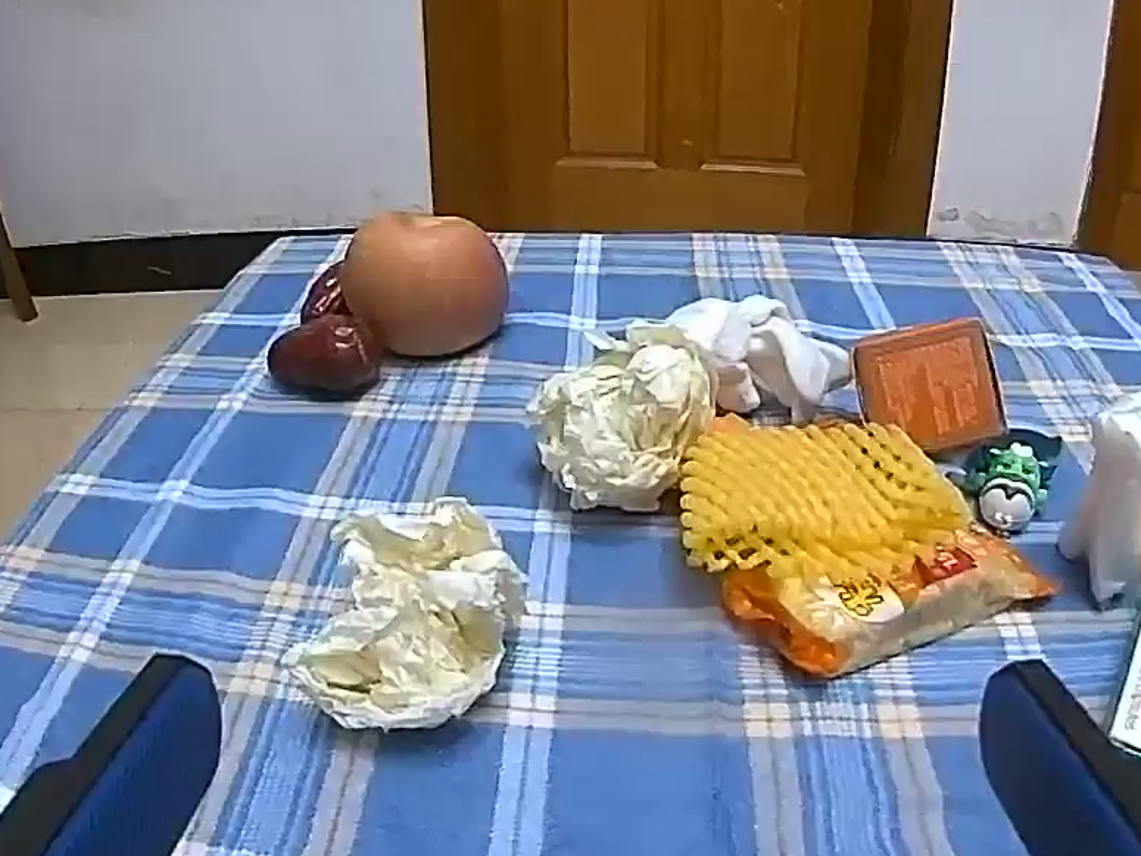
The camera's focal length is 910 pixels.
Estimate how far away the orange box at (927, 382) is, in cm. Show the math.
Actual size ≈ 4.6 cm
Edge pixels: (915, 325), (942, 451)
Size in the image = sqrt((942 - 915)^2 + (451 - 325)^2) = 129 px
Depth = focal length * actual size / size in the image = 910 * 4.6 / 129 = 32.4 cm
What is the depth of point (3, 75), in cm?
153.6
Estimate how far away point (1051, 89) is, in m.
1.56
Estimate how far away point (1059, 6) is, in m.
1.47
